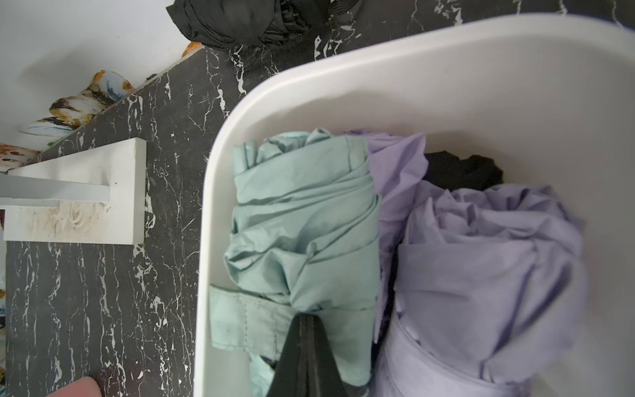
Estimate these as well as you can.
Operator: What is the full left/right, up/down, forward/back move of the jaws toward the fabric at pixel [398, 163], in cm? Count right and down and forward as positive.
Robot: +4.3, -5.5, +4.2
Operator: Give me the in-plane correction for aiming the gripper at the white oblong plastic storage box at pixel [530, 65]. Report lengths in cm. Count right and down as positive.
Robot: +7.3, -9.3
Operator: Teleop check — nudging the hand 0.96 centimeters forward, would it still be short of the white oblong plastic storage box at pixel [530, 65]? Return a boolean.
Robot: True
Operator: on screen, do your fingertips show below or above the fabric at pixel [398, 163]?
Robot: Below
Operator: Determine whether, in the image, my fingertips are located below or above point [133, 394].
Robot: Above
